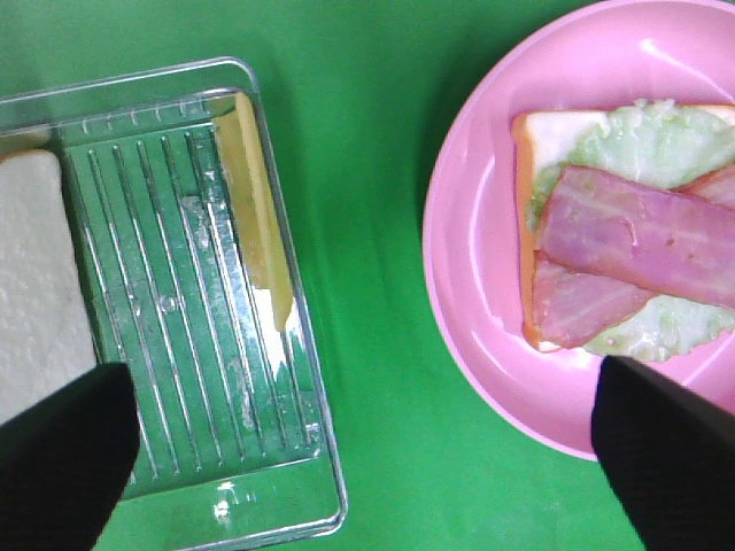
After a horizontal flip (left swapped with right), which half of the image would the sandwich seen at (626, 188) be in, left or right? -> left
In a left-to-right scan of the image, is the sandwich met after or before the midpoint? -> after
